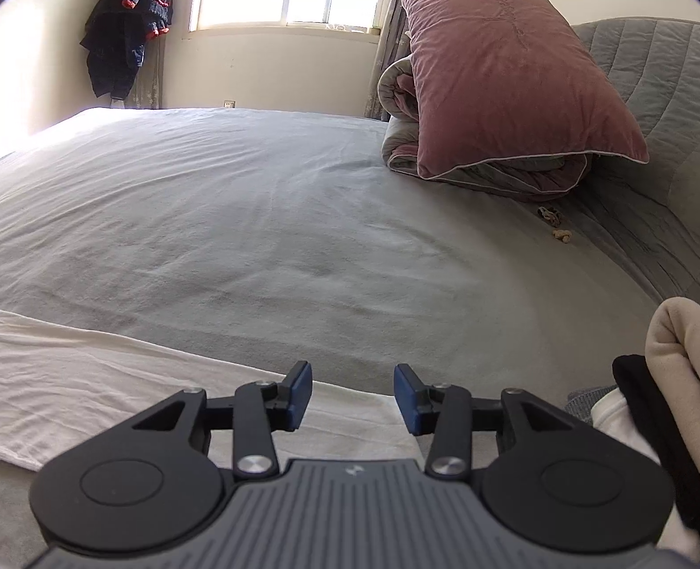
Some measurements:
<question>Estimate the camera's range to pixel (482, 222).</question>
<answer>51.5 cm.</answer>
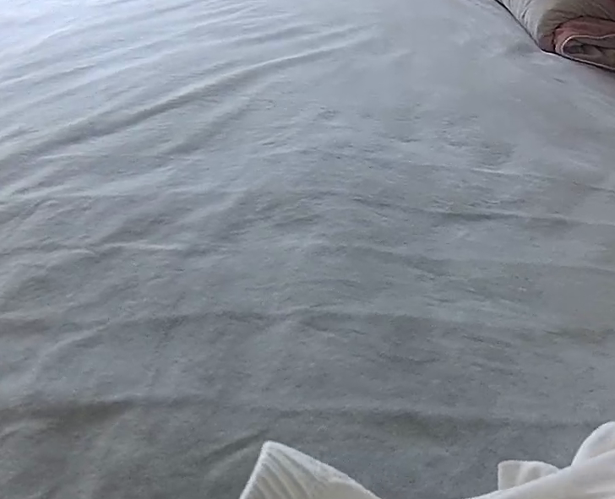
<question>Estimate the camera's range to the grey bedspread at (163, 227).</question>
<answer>35.0 cm.</answer>
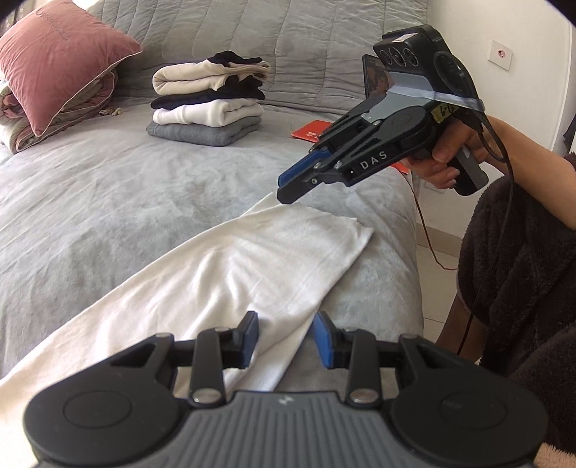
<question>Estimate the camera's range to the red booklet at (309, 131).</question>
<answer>52.4 cm.</answer>
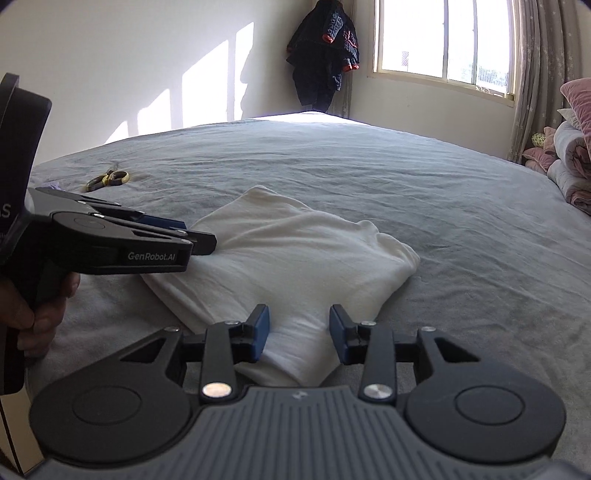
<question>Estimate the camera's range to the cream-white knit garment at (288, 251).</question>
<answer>21.7 cm.</answer>
